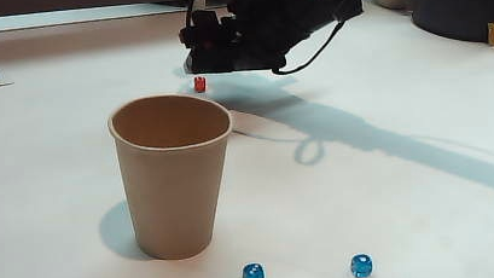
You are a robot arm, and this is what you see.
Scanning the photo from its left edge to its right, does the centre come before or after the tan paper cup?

after

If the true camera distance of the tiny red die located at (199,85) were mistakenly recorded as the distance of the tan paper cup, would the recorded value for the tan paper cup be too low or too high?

too high

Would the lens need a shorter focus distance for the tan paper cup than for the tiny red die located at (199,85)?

yes

